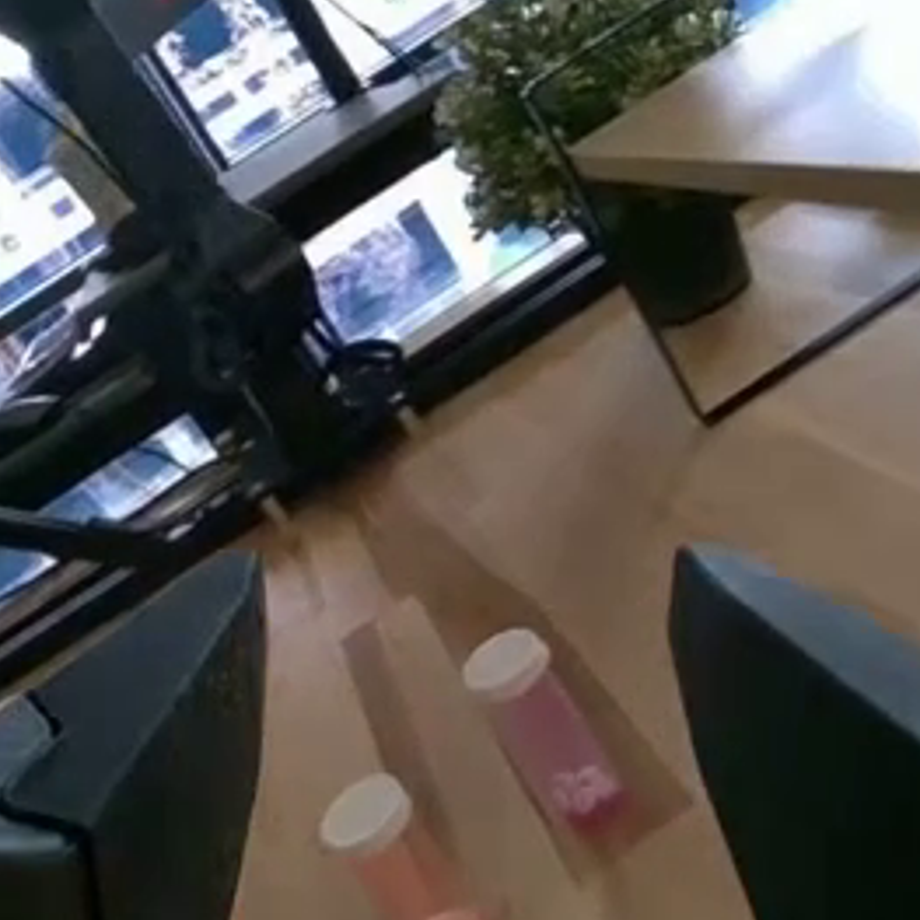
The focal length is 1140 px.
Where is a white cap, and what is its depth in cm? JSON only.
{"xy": [508, 662], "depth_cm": 34.8}
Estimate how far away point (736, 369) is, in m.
0.583
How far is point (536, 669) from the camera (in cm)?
34.3
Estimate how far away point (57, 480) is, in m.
1.123
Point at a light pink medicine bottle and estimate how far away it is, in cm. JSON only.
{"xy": [369, 830], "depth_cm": 31.3}
